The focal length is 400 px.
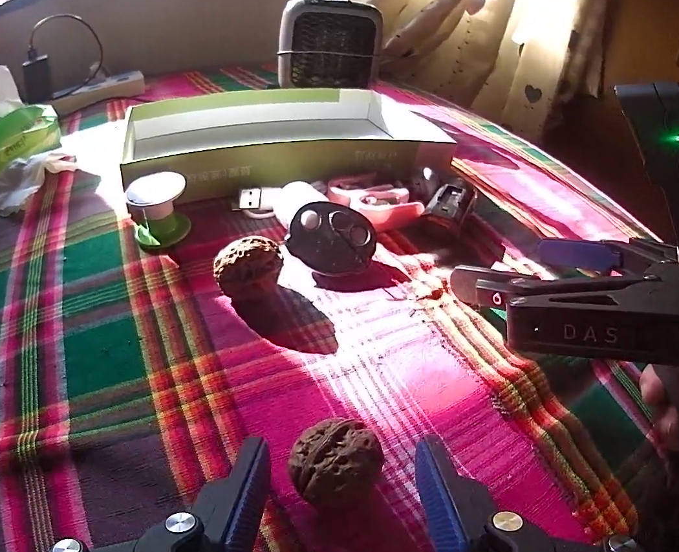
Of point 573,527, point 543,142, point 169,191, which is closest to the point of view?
point 573,527

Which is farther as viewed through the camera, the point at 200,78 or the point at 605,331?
the point at 200,78

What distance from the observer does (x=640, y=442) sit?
14.2cm

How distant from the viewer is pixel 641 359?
4.31 inches

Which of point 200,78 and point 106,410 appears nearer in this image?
point 106,410

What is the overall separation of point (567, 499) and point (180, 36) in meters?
0.792

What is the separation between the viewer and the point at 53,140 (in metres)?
0.299

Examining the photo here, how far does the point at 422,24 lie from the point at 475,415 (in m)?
0.719

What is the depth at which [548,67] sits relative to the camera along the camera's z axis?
827 millimetres

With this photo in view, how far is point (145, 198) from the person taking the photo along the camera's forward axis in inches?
7.40

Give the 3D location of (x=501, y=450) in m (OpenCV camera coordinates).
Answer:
(0.064, 0.066, 0.136)

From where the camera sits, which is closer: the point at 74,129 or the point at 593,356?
the point at 593,356

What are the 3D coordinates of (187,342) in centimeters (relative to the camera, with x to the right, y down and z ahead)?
(-6.5, 2.6, 15.9)

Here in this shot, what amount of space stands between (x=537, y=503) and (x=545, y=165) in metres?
0.409

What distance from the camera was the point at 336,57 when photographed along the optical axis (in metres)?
0.421

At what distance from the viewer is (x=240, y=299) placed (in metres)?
0.181

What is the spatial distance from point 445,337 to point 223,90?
46.1cm

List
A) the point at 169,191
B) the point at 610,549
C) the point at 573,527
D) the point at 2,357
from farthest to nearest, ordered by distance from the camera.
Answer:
1. the point at 169,191
2. the point at 2,357
3. the point at 573,527
4. the point at 610,549

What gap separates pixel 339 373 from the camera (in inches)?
6.16

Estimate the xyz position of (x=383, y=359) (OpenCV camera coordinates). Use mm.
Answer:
(19, 35, 165)

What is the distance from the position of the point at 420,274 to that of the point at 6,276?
24.5cm

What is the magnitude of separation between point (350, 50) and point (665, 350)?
0.438 meters

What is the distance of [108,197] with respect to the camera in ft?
0.800
